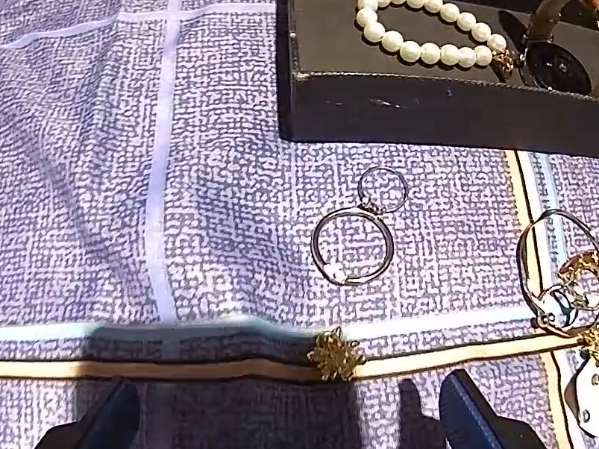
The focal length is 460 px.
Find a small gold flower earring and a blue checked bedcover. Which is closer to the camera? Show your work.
Small gold flower earring: at (333, 356), depth ≈ 15.1 cm
Blue checked bedcover: at (66, 124), depth ≈ 17.3 cm
Compare the depths: 15.1 < 17.3
Closer to the camera: small gold flower earring
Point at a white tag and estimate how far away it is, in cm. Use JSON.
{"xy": [594, 400], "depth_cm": 14.5}
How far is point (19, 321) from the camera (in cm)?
14.8
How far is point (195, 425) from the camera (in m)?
0.14
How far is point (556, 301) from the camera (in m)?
0.16
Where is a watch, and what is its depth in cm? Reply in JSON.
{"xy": [575, 39], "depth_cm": 20.4}
